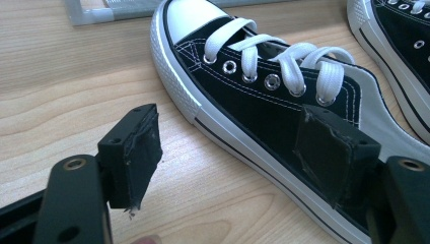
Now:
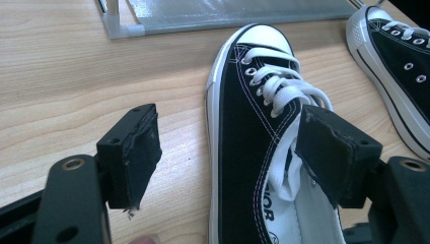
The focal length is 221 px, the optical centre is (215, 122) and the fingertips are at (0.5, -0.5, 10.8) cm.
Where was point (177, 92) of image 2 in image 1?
[151, 84]
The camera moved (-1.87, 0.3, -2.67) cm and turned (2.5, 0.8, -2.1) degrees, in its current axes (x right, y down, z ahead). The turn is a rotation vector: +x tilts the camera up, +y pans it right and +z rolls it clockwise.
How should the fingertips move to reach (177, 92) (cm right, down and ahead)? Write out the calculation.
Same point in image 1: (151, 84)
Lens distortion: small
Without the rotation = (151, 84) rotated by (-2.5, -0.8, 2.1) degrees = (149, 91)
Parallax in x = 149 - 177 = -28 px
Pixels from centre = 149 - 215 = -66 px
Depth = (focal length × move right - pixels from centre × move ahead) / parallax = (221 × (-1.87) - (-66) × (-2.67)) / (-28) = (-413.27 - 176.22) / (-28) = -589.49 / (-28) = 21.1 cm
Right of the camera = (x - centre x) × depth / focal length = (177 - 215) × 21.1 / 221 = -3.6 cm
Down from the camera = (y - centre y) × depth / focal length = (92 - 122) × 21.1 / 221 = -2.9 cm
Offset = (right, down, depth) - fingertips = (-3.6, -2.9, 21.1) - (0.5, -0.5, 10.8) = (-4.1, -2.4, 10.3) cm
Between the fingers? no
